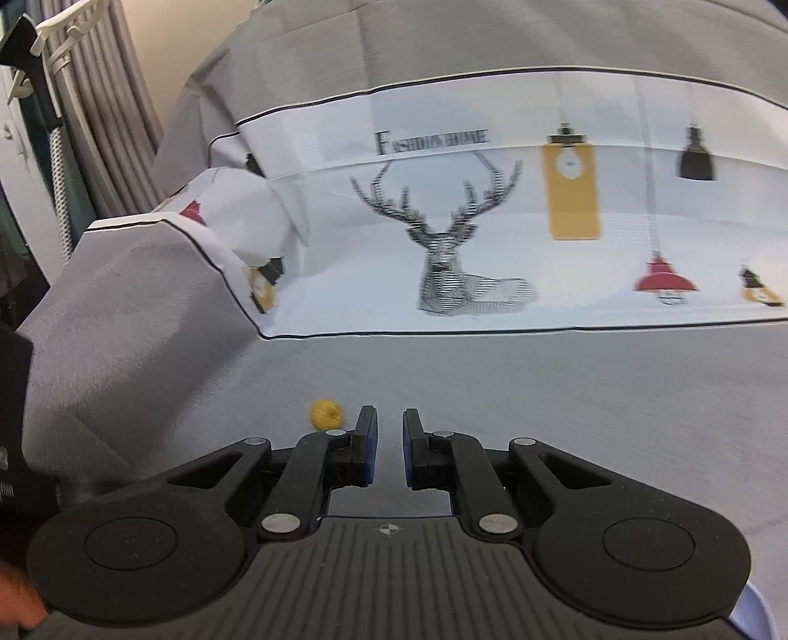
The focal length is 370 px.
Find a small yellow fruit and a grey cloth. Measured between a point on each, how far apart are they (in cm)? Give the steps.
Small yellow fruit: at (326, 414), depth ~ 28.1 cm
Grey cloth: at (151, 369), depth ~ 26.5 cm
Difference across the image ~ 15.6 cm
Depth difference = 28.1 - 26.5 = 1.6 cm
Total distance = sqrt(difference across the image**2 + depth difference**2) = sqrt(15.6**2 + 1.6**2) = 15.7 cm
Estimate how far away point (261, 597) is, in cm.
3.9
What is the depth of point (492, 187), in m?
0.387
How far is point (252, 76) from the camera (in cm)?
37.9
